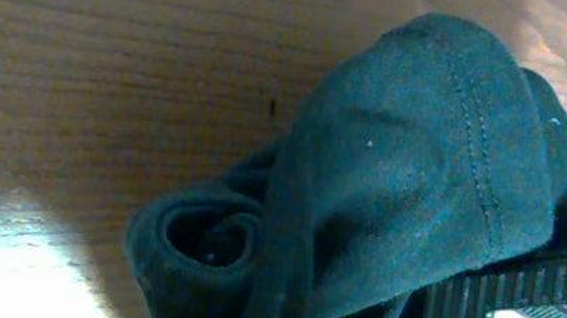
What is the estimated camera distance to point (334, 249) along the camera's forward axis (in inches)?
3.93

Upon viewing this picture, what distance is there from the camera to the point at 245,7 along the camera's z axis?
0.423 ft

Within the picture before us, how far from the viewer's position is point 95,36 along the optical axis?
10.4 cm

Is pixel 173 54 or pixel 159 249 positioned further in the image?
pixel 173 54

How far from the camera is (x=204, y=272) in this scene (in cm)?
7.9

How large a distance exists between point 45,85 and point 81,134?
14 mm

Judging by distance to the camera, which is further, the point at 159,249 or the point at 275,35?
the point at 275,35

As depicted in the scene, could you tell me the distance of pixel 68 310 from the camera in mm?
113

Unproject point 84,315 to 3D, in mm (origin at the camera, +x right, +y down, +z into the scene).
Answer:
(-54, 43, 116)

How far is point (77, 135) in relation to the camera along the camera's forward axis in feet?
0.35

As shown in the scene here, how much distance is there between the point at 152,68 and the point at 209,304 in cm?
6.5

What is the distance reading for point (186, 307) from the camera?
7.8 cm

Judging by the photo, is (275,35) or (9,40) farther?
(275,35)

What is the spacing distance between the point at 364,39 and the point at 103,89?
0.09m

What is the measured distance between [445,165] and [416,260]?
2.2 centimetres

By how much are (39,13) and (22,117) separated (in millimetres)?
24

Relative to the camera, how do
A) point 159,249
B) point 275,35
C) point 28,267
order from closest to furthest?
point 159,249 < point 28,267 < point 275,35

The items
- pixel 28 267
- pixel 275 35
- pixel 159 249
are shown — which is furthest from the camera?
pixel 275 35

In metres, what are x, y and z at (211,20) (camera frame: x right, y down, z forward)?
(-0.020, -0.038, 0.123)

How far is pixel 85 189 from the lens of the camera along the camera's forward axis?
110 mm

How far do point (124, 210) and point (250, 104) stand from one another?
49 mm

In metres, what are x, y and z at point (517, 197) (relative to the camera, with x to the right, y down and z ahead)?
(0.053, 0.009, 0.109)

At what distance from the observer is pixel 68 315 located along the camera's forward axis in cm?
11.3
